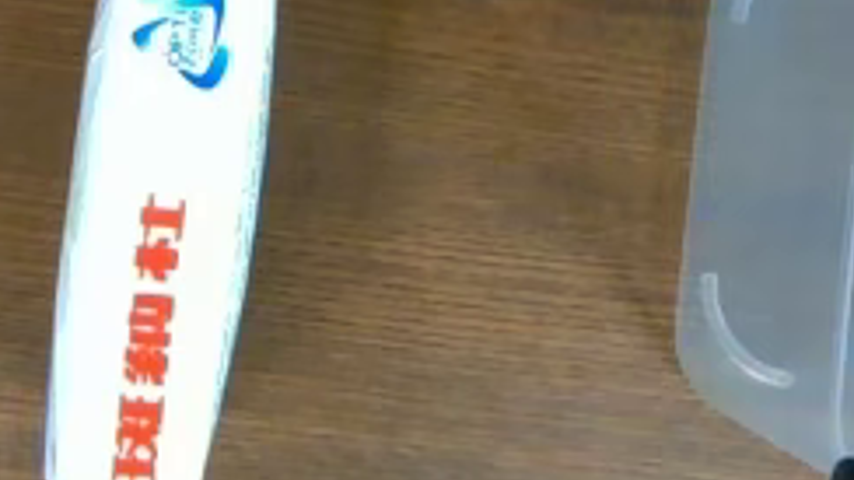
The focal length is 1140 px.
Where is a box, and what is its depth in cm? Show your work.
Pixel: (173, 127)
Endpoints: (80, 139), (260, 162)
Size in pixels = sqrt((260 - 80)**2 + (162 - 139)**2) = 181 px
True size ~ 3.0 cm
Depth = focal length * true size / size in pixels = 1140 * 3.0 / 181 = 18.9 cm
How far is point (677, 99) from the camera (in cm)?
24.7
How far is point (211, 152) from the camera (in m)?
0.188
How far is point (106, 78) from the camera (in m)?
0.186
